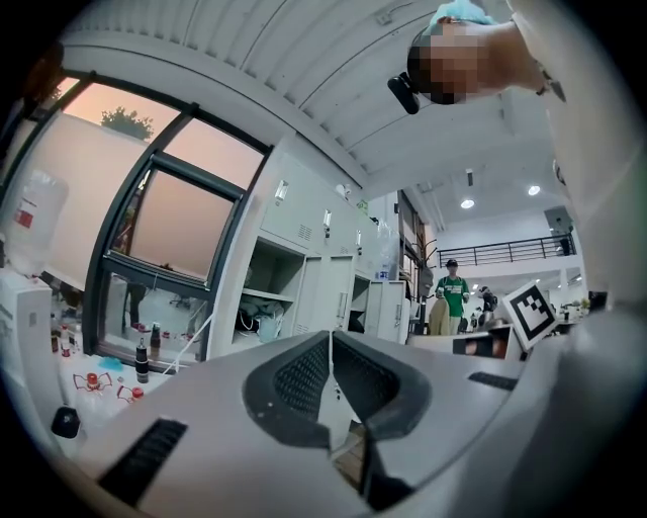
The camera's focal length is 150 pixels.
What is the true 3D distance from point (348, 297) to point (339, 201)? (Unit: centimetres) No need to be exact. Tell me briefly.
About 62 centimeters, straight-line.
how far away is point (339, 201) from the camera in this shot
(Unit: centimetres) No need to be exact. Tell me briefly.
Roughly 92 centimeters.
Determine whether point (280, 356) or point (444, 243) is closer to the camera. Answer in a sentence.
The closer one is point (280, 356).
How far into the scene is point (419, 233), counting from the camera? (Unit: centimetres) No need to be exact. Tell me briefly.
Roughly 522 centimeters.
